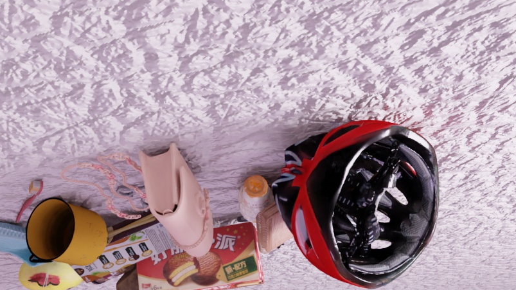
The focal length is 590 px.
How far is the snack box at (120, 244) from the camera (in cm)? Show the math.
Opposite edges: (73, 269), (164, 229)
Real size ≈ 17.9 cm
Size in pixels = sqrt((164 - 73)^2 + (269 - 229)^2) = 99 px
Distance = focal length * real size / size in pixels = 590 * 17.9 / 99 = 106.7 cm
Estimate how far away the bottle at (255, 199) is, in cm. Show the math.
Opposite edges: (266, 180), (240, 213)
Real size ≈ 6.6 cm
Size in pixels = sqrt((266 - 240)^2 + (213 - 180)^2) = 42 px
Distance = focal length * real size / size in pixels = 590 * 6.6 / 42 = 92.7 cm
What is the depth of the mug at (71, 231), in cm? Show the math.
Opposite edges: (25, 232), (107, 232)
Real size ≈ 13.5 cm
Size in pixels = 107 - 25 = 82 px
Distance = focal length * real size / size in pixels = 590 * 13.5 / 82 = 97.1 cm
